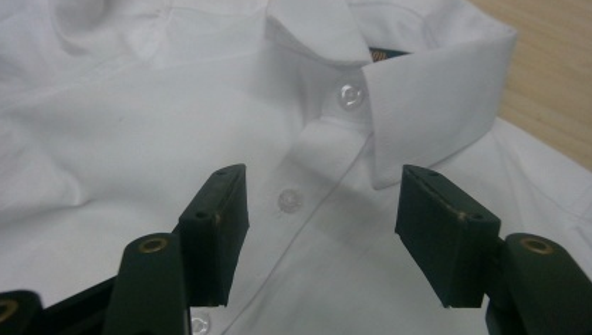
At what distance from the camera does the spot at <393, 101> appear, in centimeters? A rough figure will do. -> 14 centimeters
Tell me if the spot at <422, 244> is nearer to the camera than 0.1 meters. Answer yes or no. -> Yes
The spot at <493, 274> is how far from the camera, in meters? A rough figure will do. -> 0.07 meters
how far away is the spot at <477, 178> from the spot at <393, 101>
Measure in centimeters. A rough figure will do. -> 7 centimeters
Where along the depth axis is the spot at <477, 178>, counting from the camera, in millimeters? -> 164 millimeters
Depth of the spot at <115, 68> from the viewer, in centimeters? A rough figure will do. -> 18 centimeters
